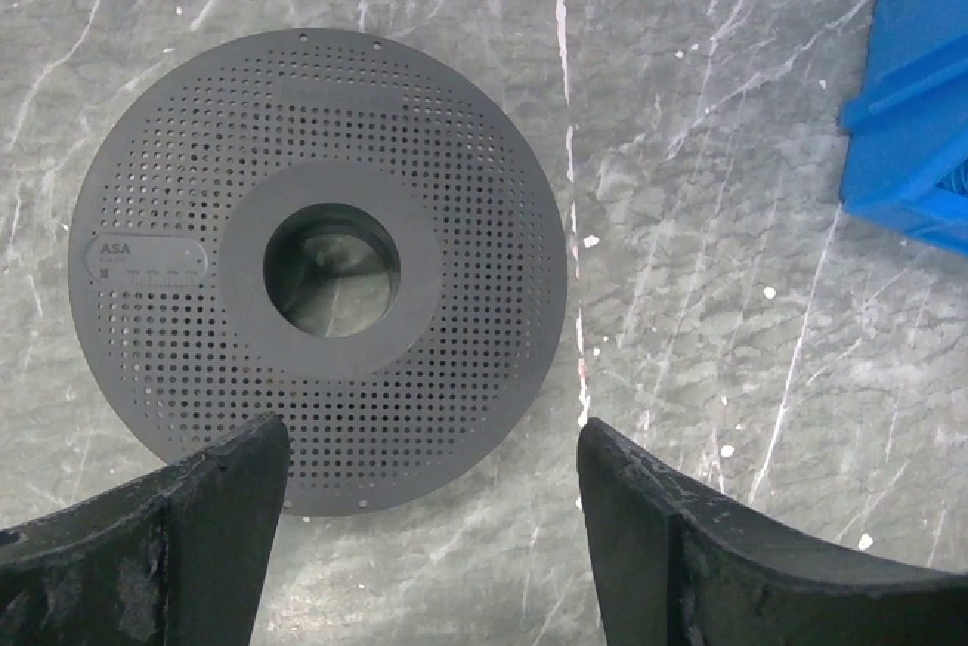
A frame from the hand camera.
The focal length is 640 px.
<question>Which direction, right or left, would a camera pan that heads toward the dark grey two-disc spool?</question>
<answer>left</answer>
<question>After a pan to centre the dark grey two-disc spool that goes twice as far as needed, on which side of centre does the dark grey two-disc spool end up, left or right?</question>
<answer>right</answer>
